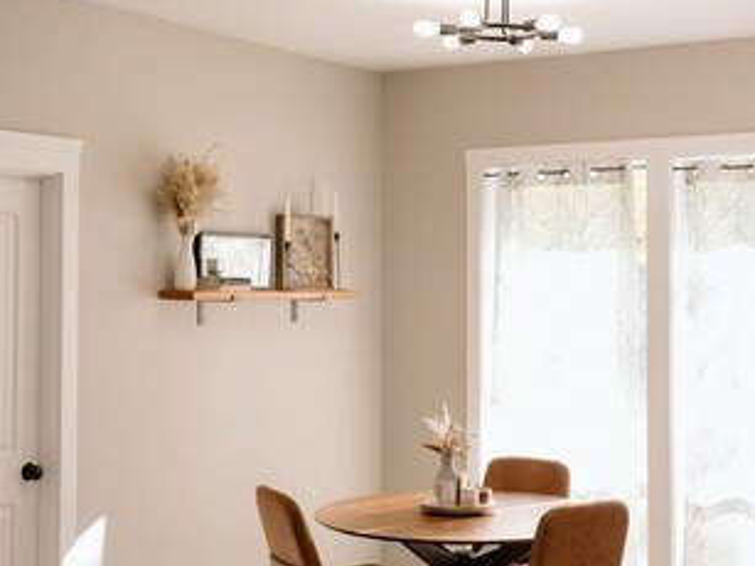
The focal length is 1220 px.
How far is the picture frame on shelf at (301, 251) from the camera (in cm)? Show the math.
Edge pixels: (305, 213), (305, 291)
Actual span: about 37.4 cm
Span in pixels = 291 - 213 = 78 px
Depth = focal length * actual span / span in pixels = 1220 * 37.4 / 78 = 585.0 cm
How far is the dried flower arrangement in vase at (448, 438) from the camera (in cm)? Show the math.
Edge pixels: (435, 414), (463, 480)
Actual span: about 28.1 cm
Span in pixels = sqrt((463 - 435)^2 + (480 - 414)^2) = 72 px
Depth = focal length * actual span / span in pixels = 1220 * 28.1 / 72 = 476.1 cm
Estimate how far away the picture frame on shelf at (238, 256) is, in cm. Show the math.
Edge pixels: (193, 259), (272, 259)
Actual span: about 34.9 cm
Span in pixels = 272 - 193 = 79 px
Depth = focal length * actual span / span in pixels = 1220 * 34.9 / 79 = 539.0 cm
